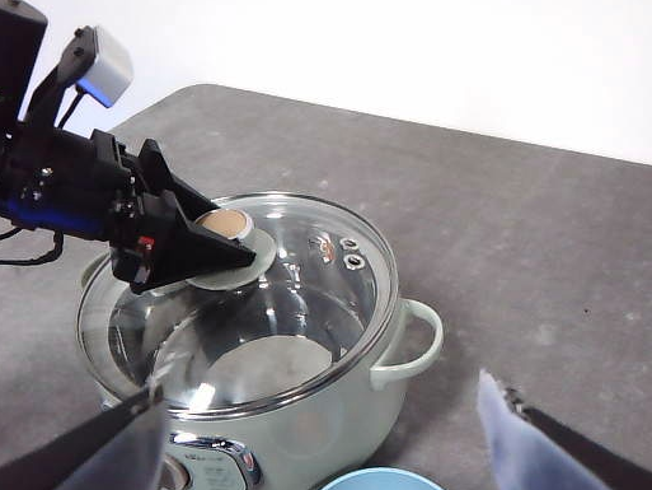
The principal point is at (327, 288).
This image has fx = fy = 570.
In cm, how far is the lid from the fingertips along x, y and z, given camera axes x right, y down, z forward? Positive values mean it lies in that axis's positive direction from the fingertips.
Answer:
(-8.1, 3.4, 41.5)
